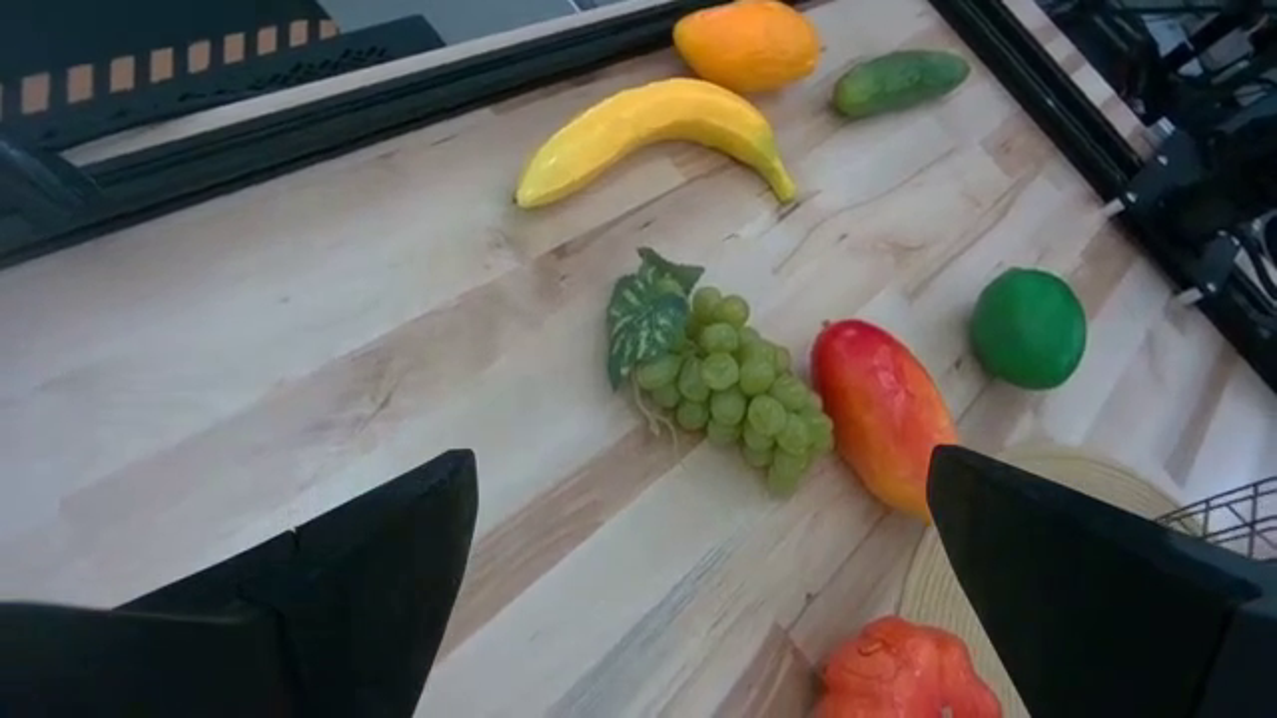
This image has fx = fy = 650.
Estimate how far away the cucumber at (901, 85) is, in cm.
50.4
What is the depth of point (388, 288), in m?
0.310
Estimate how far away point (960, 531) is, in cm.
9.7
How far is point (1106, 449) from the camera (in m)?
0.472
